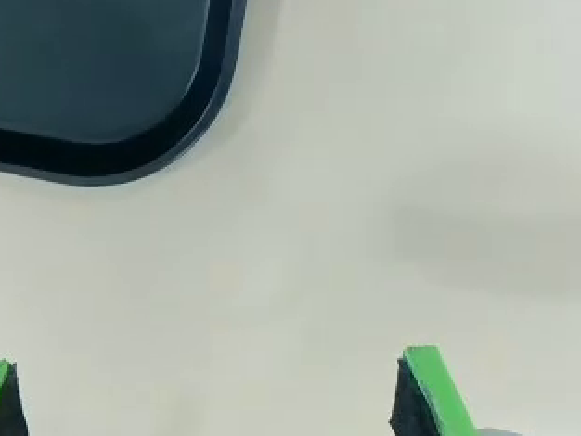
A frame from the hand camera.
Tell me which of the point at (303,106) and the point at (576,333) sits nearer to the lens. point at (303,106)
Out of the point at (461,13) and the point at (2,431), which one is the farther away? point at (461,13)
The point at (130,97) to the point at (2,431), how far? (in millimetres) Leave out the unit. 164
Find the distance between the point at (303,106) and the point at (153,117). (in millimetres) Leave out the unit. 59
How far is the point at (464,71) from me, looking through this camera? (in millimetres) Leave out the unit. 251
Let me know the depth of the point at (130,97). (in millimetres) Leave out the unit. 253
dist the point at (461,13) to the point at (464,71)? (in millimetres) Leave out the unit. 22
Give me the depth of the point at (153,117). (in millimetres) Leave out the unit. 257
